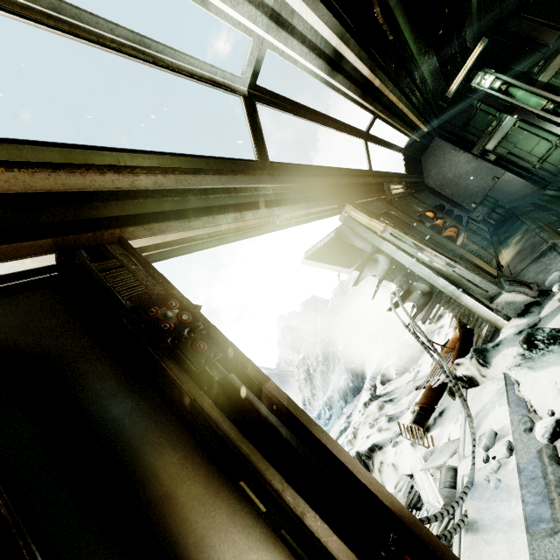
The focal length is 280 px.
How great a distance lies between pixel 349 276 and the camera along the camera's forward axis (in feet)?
79.2

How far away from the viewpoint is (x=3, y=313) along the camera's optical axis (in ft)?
3.63

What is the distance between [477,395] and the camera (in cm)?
315

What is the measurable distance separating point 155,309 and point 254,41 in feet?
8.22

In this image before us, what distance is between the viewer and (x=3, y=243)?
1208 mm

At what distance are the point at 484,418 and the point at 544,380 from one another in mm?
736

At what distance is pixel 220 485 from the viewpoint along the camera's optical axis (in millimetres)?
969

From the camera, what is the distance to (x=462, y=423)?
3.02 meters

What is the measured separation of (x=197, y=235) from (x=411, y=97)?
681cm

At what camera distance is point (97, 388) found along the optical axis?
3.41 feet

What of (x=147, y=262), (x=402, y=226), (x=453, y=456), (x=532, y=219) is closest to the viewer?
(x=147, y=262)

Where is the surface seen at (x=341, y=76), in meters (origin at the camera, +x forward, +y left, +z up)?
(3.66, -0.81, 2.66)

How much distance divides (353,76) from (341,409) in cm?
1601

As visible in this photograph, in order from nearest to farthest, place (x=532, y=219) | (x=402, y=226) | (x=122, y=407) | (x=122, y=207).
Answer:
(x=122, y=407)
(x=122, y=207)
(x=402, y=226)
(x=532, y=219)

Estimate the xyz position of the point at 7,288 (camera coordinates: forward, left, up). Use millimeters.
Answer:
(1192, 1161, -35)

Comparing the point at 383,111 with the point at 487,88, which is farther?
the point at 487,88

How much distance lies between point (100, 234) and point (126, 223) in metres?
0.17

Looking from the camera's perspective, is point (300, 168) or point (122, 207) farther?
point (300, 168)

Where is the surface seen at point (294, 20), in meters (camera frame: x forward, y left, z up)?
(2.57, -0.13, 2.38)

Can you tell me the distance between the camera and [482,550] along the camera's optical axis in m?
1.81

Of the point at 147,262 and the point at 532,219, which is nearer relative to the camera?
the point at 147,262

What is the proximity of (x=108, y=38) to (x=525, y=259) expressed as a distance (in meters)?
6.34

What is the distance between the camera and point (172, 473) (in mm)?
938
